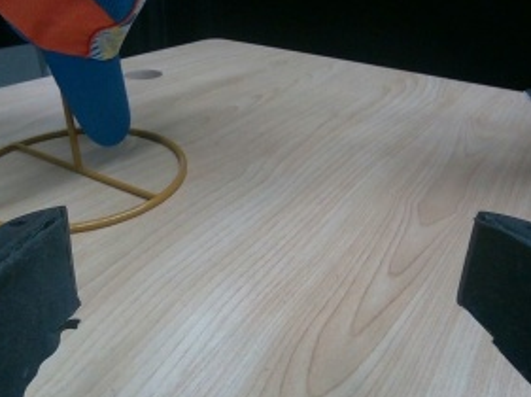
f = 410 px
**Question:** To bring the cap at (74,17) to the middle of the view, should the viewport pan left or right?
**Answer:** left

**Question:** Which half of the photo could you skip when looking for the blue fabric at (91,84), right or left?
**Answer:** right

